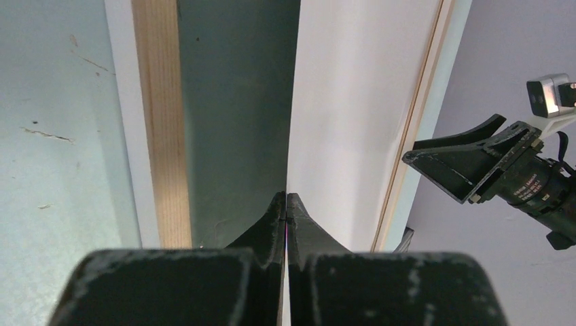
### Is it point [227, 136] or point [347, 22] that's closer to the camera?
point [227, 136]

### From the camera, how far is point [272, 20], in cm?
15.2 cm

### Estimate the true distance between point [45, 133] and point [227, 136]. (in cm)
7.6 cm

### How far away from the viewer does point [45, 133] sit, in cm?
9.5 cm

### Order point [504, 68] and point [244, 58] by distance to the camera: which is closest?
point [244, 58]

